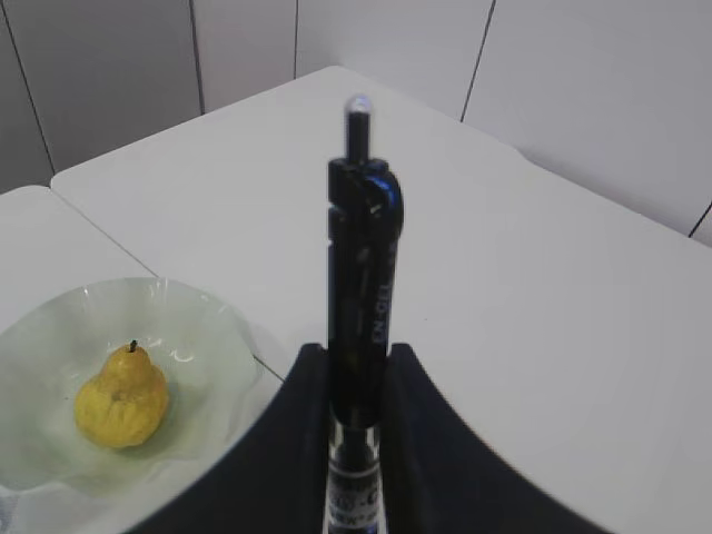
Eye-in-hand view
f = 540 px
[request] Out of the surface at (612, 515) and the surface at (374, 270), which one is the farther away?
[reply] The surface at (612, 515).
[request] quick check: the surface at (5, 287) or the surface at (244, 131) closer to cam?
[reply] The surface at (5, 287).
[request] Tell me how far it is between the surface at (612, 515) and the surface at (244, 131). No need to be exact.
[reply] 695 mm.
